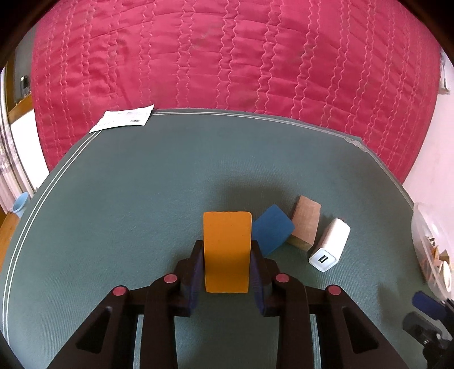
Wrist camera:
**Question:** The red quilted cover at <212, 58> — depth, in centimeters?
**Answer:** 31.0 cm

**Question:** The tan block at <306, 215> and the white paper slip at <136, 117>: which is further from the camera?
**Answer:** the white paper slip

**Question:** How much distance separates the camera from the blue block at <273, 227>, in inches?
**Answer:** 5.7 in

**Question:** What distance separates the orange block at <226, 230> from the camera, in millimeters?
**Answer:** 105 mm

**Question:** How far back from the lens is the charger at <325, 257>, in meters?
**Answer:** 0.126 m

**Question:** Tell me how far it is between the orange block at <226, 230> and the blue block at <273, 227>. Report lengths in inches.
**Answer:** 2.3 in

